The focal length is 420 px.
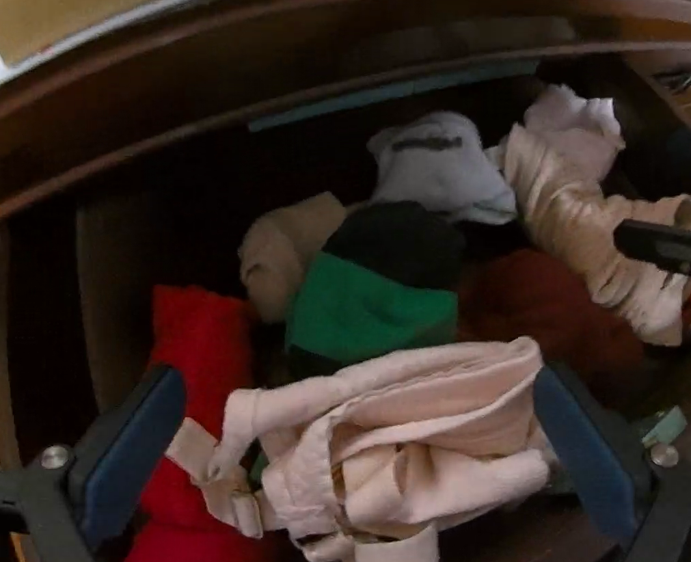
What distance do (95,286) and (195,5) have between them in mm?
192

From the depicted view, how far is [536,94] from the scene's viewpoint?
0.301 meters

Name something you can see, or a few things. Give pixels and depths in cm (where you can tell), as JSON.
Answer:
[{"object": "dark wooden drawer", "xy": [122, 282], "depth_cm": 23.0}, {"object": "pale pink garment", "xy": [405, 437]}]

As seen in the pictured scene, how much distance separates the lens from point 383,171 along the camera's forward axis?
22.1cm

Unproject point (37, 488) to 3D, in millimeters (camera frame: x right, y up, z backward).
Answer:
(-52, -36, -50)

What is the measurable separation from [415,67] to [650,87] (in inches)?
7.95

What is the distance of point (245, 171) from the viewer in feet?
0.863

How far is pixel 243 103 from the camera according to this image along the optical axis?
0.138m

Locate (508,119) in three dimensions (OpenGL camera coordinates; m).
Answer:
(0.127, 0.124, -0.291)

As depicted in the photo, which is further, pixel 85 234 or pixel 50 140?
pixel 85 234

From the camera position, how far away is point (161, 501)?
133 millimetres

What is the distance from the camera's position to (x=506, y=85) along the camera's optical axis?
1.002 ft

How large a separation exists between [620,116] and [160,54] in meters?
0.311

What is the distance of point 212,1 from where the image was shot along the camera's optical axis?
96mm

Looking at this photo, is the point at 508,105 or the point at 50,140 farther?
the point at 508,105

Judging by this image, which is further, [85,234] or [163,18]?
[85,234]

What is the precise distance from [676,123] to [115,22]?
0.318 metres

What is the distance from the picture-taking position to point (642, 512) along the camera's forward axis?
48 mm
